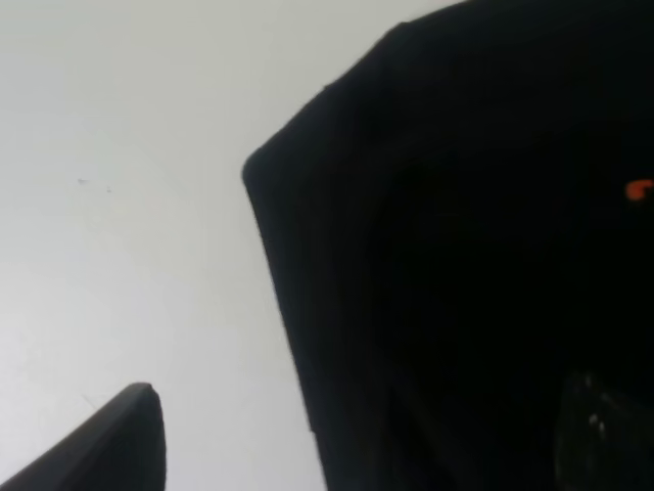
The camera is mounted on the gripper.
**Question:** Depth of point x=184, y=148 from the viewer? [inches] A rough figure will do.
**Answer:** 8 inches.

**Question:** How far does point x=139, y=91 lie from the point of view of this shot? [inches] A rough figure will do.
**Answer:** 8 inches.

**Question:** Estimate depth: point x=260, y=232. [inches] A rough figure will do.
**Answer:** 8 inches.

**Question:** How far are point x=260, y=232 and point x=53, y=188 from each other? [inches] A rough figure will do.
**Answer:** 3 inches.

